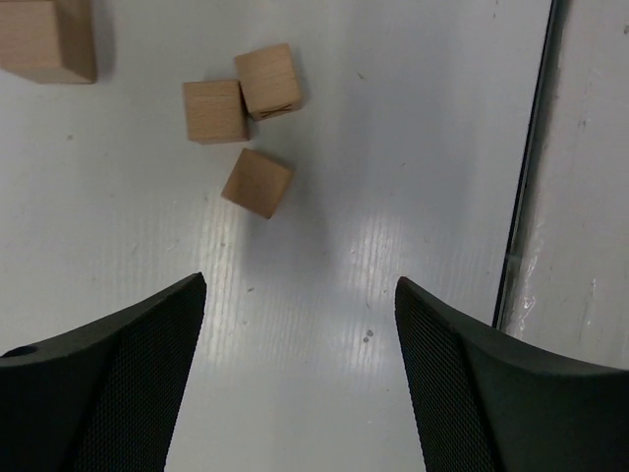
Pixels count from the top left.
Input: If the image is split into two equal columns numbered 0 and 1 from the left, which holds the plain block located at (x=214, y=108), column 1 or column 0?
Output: Column 0.
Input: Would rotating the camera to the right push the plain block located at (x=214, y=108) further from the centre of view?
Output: Yes.
